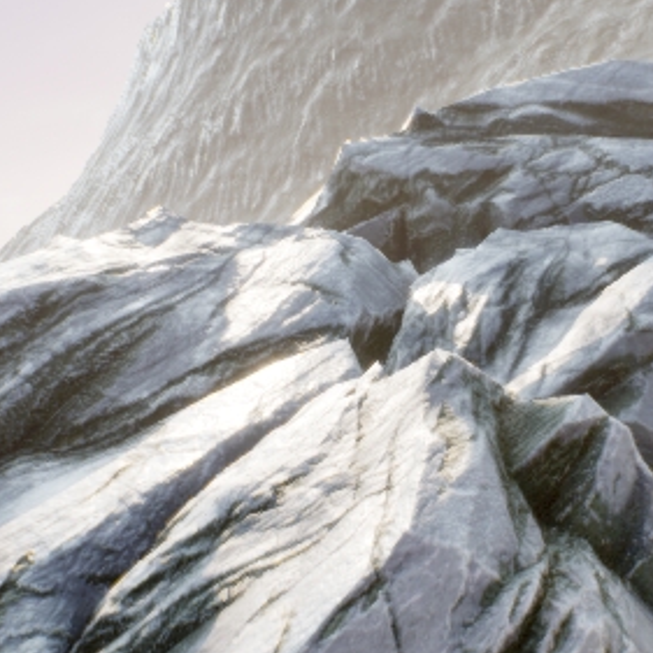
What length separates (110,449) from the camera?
1231 centimetres

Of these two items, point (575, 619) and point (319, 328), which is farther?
point (319, 328)

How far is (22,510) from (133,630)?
12.7 ft

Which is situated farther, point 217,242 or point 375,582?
point 217,242

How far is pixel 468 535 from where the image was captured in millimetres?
5402

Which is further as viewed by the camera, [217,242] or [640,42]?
[640,42]

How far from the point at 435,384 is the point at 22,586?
16.4 ft

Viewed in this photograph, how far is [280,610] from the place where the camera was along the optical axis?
5.89 m

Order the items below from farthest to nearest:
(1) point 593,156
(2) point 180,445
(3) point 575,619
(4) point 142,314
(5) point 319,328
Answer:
(1) point 593,156
(4) point 142,314
(5) point 319,328
(2) point 180,445
(3) point 575,619

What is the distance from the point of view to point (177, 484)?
9487 mm

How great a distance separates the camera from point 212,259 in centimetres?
1728

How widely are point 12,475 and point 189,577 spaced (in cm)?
597

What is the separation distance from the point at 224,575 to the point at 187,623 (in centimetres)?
55

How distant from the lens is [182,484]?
9.47 m

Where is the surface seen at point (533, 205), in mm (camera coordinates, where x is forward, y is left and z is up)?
(18461, -5337, 3135)

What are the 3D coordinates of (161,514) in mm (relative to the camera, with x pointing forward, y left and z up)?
(9155, 1879, -2144)

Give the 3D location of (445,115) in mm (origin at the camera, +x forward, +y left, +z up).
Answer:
(23546, -3919, 6975)

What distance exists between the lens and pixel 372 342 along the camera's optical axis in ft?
47.6

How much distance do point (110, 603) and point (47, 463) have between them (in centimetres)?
506

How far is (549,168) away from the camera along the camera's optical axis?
19.6m

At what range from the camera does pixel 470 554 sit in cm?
527

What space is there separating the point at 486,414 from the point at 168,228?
46.1ft

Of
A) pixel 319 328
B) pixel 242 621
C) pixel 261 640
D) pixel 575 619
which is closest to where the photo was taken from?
pixel 575 619
